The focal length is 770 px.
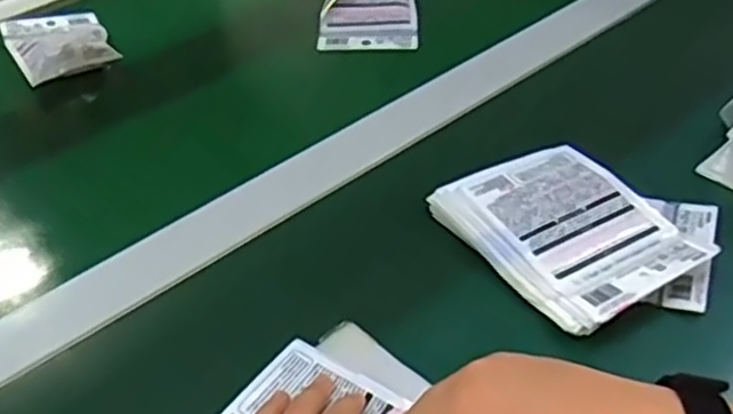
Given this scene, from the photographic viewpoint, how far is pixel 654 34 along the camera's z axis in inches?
27.71

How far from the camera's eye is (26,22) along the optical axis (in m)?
0.775

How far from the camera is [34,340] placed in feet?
1.631

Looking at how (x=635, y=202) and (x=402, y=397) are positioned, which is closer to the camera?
(x=402, y=397)

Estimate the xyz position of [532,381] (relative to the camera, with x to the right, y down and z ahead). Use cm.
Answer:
(7.5, 7.9, 36.4)

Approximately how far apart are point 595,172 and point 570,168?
17mm

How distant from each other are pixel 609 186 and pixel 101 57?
48.1 cm

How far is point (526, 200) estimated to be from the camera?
0.543 m

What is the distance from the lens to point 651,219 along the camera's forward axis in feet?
1.740

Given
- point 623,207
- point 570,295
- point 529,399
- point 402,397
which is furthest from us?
point 623,207

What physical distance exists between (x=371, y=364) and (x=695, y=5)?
518 millimetres

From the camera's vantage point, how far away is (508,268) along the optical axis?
51.1 cm

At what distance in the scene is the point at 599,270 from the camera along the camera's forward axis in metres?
0.502

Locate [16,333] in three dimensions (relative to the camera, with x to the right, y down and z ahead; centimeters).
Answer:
(-23.0, 8.3, 49.7)

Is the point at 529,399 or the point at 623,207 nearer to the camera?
the point at 529,399

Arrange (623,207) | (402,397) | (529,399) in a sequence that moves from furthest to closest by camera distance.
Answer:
(623,207)
(402,397)
(529,399)

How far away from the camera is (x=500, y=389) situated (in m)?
0.356

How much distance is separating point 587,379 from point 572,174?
0.218 m

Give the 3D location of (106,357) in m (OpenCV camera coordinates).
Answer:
(-0.160, 0.092, 0.469)

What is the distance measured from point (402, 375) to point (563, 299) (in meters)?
0.113

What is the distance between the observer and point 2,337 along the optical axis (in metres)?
0.494

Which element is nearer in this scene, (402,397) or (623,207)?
(402,397)

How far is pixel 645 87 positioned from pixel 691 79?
0.037m
